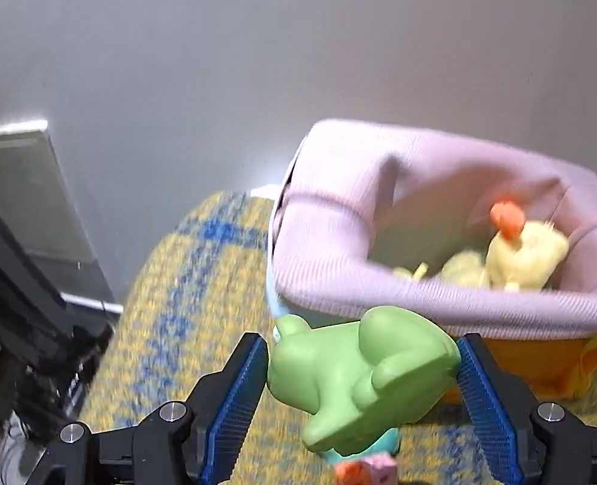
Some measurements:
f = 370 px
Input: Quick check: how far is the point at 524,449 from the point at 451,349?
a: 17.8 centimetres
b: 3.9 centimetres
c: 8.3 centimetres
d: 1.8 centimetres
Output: b
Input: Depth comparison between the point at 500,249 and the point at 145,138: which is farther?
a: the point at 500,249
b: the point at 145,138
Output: b
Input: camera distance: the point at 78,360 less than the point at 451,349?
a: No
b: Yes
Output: a
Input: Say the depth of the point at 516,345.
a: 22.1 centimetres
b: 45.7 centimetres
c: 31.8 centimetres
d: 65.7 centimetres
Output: a
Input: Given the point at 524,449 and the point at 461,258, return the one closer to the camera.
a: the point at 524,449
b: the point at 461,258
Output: a
